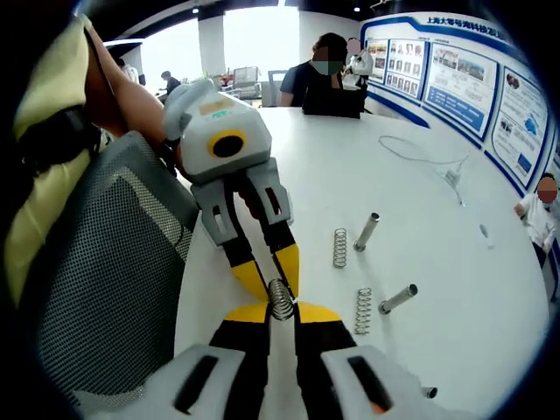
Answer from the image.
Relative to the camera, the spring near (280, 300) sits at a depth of 0.122 m.
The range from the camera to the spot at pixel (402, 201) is 0.284 m.
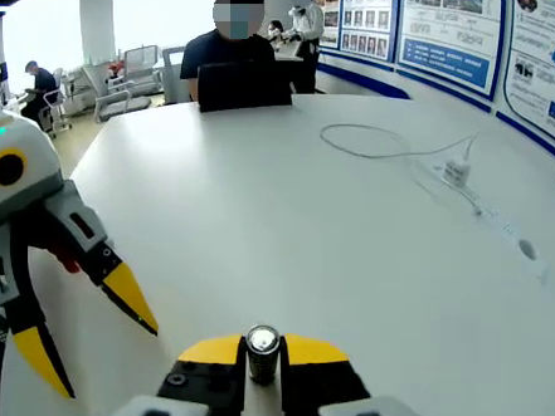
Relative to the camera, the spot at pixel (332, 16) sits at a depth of 3.097 m.
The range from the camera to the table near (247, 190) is 0.309 m.
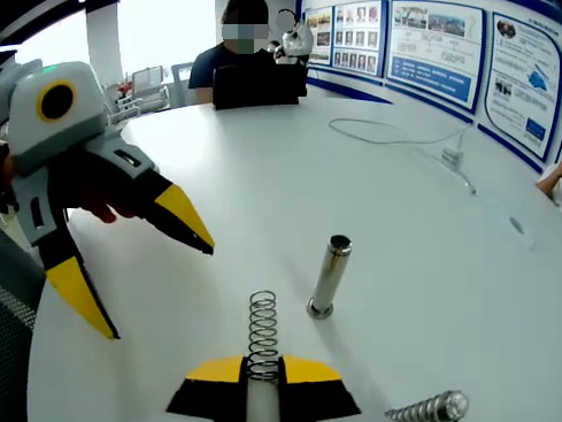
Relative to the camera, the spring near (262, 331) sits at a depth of 0.127 m.
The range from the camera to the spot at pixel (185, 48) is 3.314 m.
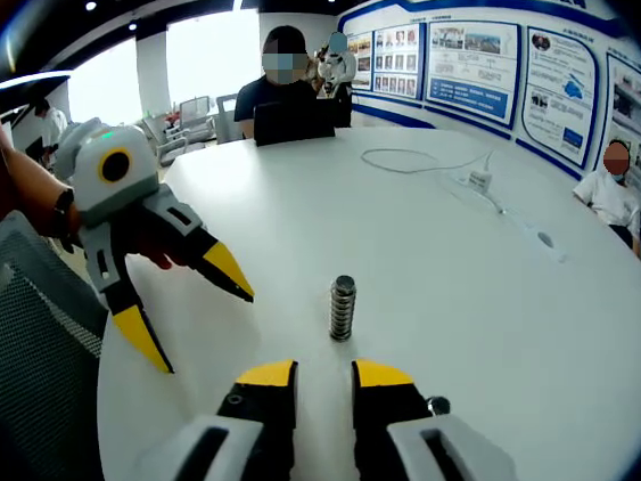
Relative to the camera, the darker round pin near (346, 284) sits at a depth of 0.133 m.
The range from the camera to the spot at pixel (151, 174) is 0.148 m.
